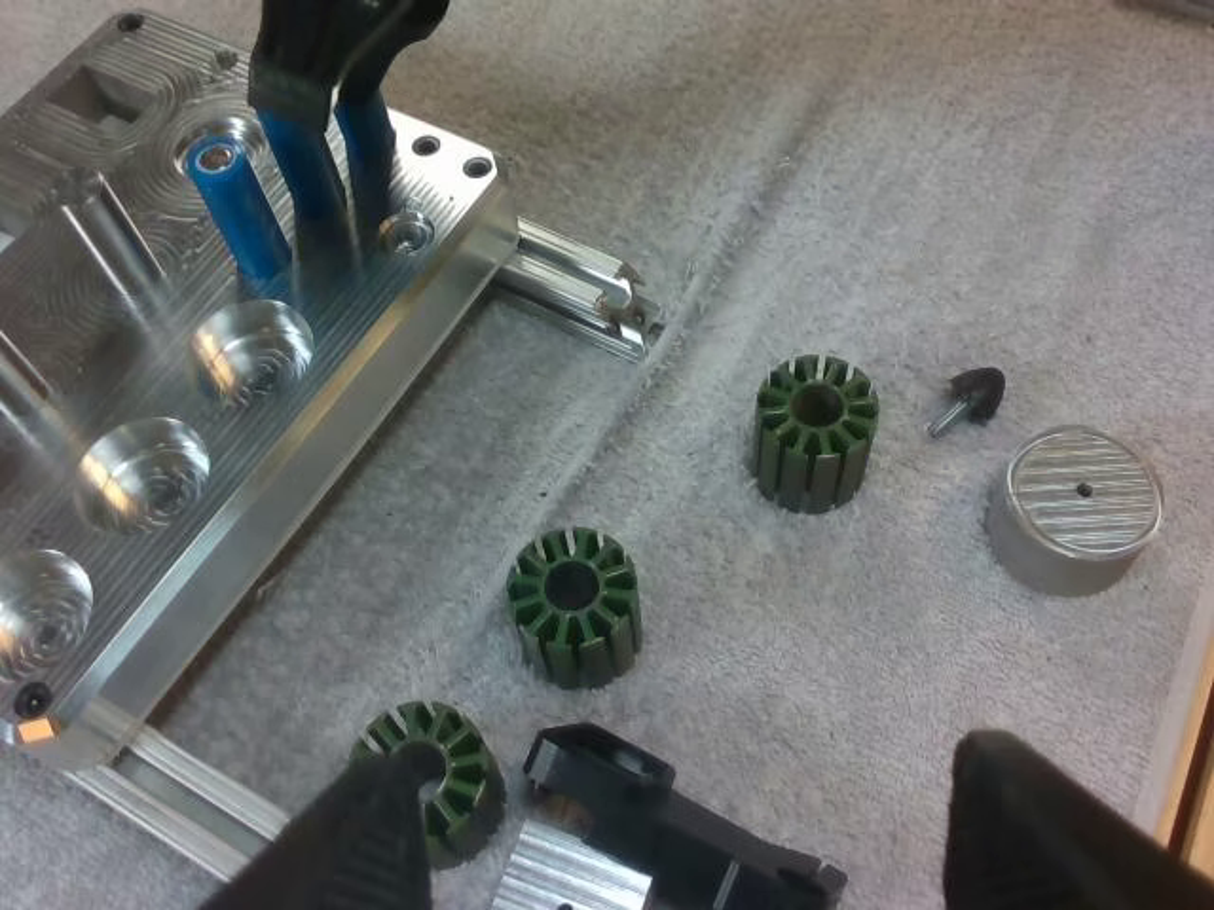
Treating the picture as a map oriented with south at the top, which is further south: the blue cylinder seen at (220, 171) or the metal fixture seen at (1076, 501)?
the blue cylinder

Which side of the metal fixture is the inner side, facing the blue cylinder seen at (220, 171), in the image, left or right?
left

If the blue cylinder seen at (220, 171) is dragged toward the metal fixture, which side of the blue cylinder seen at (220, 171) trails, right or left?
left

